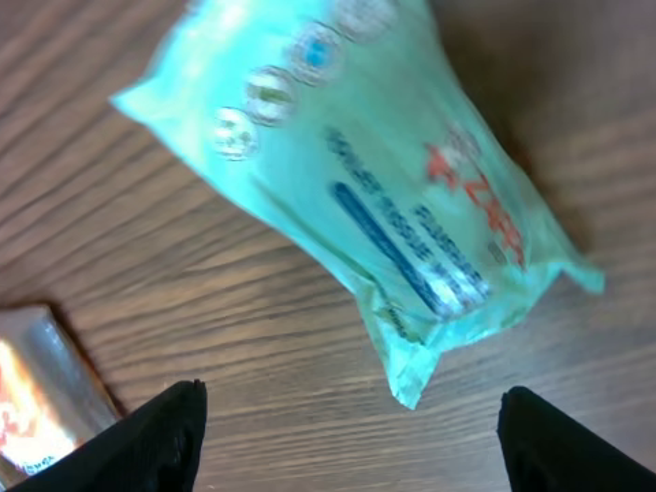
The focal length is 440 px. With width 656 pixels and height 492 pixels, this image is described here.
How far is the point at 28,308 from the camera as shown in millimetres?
190

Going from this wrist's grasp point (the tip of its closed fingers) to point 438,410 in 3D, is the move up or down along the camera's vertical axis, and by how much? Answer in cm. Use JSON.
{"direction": "down", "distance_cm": 3.4}

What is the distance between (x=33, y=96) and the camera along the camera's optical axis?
0.151 meters

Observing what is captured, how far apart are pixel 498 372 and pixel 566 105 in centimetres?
9.9

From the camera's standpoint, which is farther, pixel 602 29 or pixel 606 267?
pixel 606 267

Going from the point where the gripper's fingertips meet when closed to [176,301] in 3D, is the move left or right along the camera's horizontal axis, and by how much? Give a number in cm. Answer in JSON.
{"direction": "left", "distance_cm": 6.5}

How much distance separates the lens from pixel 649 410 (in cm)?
16.0

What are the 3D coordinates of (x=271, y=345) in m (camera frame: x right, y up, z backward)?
(-0.022, -0.040, -0.181)

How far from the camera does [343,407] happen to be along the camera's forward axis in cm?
19.0

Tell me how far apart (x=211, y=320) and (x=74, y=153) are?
3.07 inches

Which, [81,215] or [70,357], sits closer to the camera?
[81,215]

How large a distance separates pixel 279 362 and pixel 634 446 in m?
0.147

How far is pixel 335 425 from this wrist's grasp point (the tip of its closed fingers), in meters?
0.111

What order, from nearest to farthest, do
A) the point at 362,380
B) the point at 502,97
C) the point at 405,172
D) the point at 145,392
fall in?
the point at 405,172 < the point at 502,97 < the point at 362,380 < the point at 145,392

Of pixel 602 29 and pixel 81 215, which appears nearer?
pixel 602 29

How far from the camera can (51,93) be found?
0.150 meters

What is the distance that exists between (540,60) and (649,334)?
0.101 metres

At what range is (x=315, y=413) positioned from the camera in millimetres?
195

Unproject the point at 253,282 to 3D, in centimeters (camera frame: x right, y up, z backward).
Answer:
(-2.8, -1.4, -16.9)

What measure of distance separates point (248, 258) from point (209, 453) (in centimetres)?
11.7

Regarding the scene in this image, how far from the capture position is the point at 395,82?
0.093 m

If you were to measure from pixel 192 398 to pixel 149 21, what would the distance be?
0.108 m

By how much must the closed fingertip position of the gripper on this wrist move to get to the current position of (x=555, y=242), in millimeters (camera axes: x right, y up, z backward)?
(65, 35, -38)

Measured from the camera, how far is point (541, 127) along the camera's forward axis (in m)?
0.123

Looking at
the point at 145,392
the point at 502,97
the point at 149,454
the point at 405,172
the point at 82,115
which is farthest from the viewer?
the point at 145,392

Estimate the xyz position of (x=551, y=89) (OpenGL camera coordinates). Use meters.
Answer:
(0.062, 0.043, -0.118)

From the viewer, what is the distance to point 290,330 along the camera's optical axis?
0.176 meters
